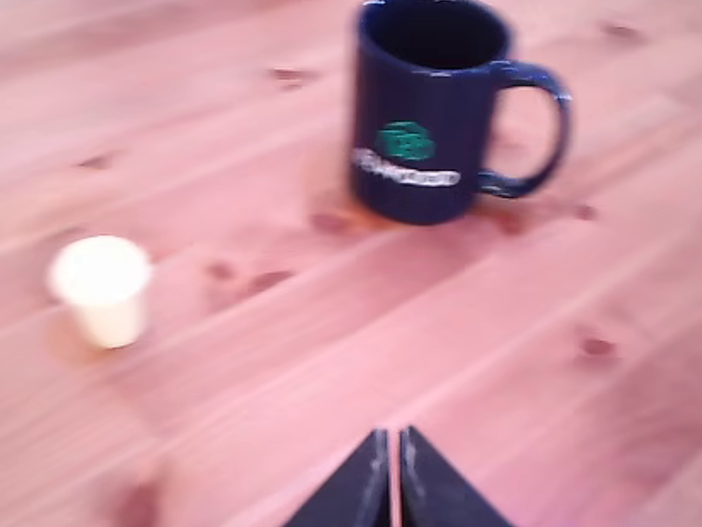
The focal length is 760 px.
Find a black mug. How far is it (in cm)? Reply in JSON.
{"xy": [407, 94], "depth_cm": 36.7}
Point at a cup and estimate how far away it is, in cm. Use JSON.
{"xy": [97, 275], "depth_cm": 32.4}
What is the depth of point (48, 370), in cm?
33.9
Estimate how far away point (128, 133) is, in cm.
45.9
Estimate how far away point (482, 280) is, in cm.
40.1
